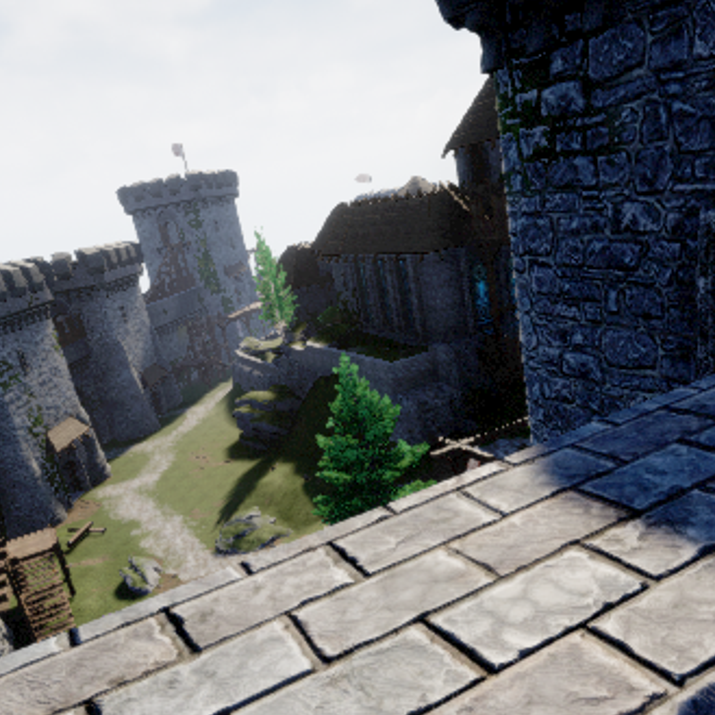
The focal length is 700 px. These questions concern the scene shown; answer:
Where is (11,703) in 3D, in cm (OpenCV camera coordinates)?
(-62, 62, 120)

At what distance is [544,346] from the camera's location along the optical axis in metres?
10.9

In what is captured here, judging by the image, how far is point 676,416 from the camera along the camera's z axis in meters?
1.95

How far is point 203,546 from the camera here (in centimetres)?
4054

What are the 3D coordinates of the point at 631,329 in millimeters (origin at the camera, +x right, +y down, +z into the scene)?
(3661, -322, 9232)

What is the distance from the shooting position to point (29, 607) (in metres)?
33.2

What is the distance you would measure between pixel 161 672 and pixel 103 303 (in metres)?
67.7

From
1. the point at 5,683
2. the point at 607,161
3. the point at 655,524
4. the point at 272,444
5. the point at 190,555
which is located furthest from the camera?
the point at 272,444

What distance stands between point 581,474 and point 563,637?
25.9 inches

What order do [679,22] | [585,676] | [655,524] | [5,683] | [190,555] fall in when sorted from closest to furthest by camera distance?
[585,676] → [5,683] → [655,524] → [679,22] → [190,555]

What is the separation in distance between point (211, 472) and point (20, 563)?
62.0ft

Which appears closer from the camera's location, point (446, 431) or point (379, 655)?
point (379, 655)

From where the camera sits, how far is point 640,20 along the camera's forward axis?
8205mm

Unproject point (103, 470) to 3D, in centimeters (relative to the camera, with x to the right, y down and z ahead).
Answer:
(-2027, 939, 5582)

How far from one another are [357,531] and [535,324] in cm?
978

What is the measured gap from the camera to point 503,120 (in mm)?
10680

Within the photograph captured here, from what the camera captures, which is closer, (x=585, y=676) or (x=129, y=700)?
(x=585, y=676)

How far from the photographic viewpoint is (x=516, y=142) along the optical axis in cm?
1043

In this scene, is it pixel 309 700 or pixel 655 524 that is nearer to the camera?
pixel 309 700

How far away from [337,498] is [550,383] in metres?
17.4

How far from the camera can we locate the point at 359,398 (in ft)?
89.8

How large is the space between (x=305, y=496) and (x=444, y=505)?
42694 millimetres

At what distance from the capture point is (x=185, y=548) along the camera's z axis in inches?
1599
